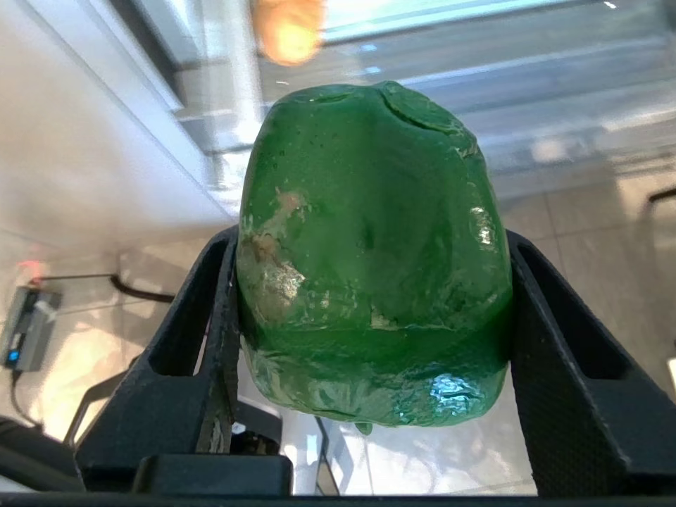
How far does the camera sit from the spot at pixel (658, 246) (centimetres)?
~123.0 centimetres.
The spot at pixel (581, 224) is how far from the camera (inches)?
~49.2 inches.
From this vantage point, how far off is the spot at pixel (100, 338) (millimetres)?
~1269 millimetres.
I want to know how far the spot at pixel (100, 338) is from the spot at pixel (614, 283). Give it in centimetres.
~142.7 centimetres.
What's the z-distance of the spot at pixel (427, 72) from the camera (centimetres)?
~55.1 centimetres.
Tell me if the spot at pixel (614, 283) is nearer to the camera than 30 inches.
Nope.
